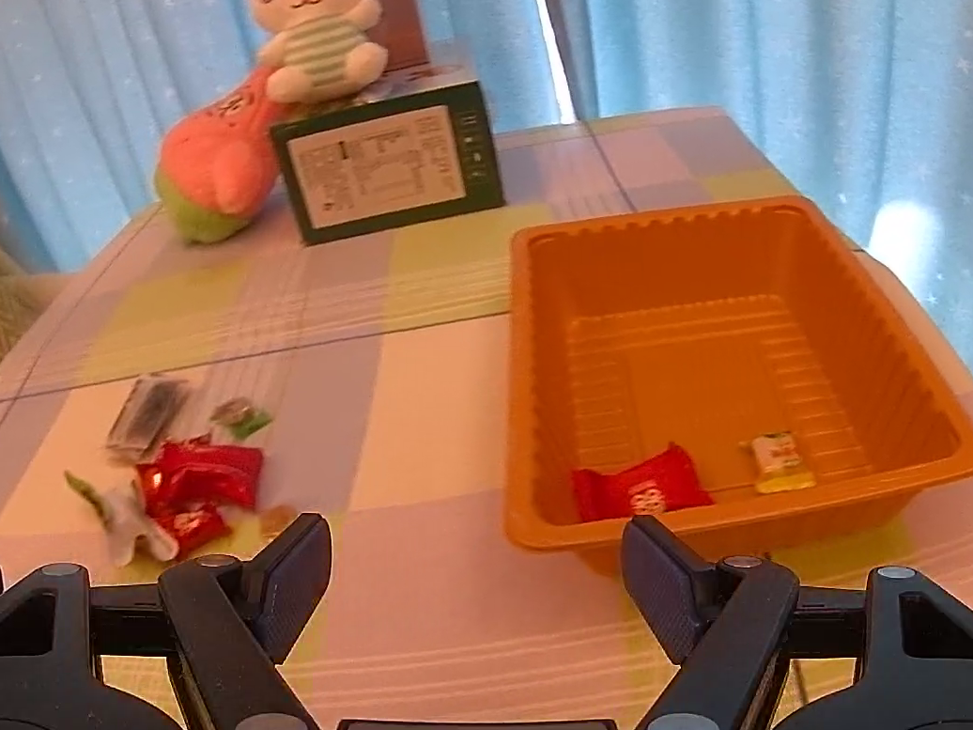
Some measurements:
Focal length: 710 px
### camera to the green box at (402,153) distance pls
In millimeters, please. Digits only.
628

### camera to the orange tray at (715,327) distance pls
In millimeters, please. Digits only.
456

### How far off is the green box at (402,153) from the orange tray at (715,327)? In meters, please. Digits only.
0.331

